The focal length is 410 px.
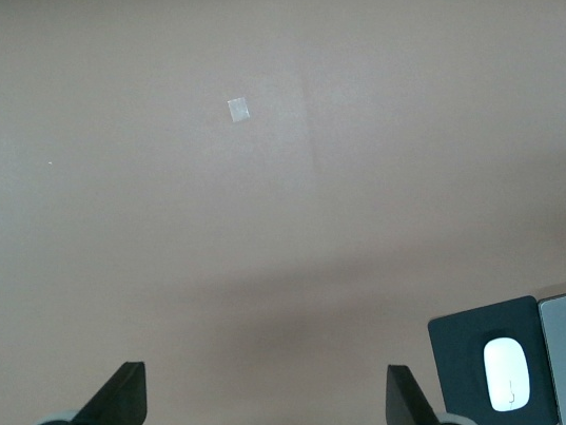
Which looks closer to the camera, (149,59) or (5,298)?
(149,59)

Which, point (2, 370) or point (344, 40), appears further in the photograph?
point (2, 370)

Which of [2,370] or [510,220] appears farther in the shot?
[2,370]

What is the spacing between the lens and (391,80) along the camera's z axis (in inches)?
22.23

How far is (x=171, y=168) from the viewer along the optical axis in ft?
1.92

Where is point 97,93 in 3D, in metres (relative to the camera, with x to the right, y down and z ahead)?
(-0.259, -0.167, 0.578)

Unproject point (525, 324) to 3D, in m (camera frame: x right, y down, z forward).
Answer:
(0.357, 0.165, 0.586)

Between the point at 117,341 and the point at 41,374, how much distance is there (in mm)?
130

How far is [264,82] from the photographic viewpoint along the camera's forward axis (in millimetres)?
570

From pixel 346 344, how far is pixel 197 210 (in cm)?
29.4

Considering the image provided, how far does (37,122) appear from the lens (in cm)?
58.4

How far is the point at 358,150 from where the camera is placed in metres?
0.57

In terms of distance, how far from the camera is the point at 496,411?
59.9 cm

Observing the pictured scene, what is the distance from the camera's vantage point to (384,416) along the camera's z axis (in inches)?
23.94

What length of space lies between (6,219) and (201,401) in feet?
1.28

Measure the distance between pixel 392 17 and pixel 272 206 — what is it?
30.8 centimetres

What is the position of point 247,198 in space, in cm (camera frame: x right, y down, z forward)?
(-5.1, -1.9, 58.6)

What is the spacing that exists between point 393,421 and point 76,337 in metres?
0.60

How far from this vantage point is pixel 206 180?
585mm

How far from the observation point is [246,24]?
22.17 inches

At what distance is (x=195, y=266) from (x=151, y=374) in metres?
0.18
